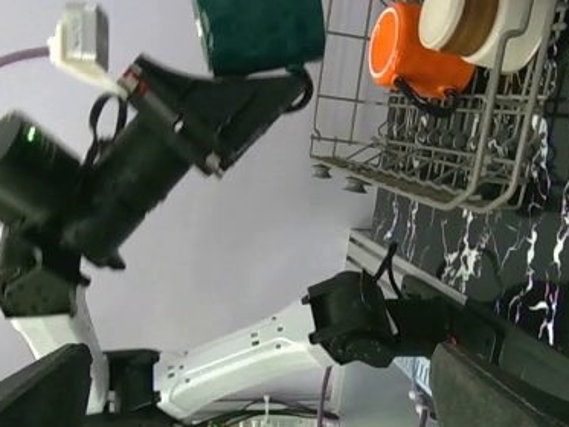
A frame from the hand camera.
**Question:** Which of the two, the spot at <406, 8> or the spot at <487, 118>, is further from the camera?
**Answer:** spot at <406, 8>

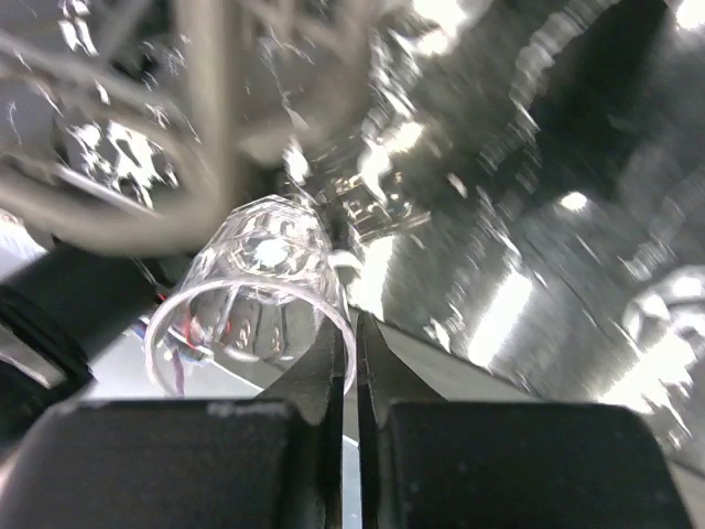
**Question:** Which of the two, the spot at <404, 298> or the spot at <60, 256>, is further from the camera?
**Answer:** spot at <60, 256>

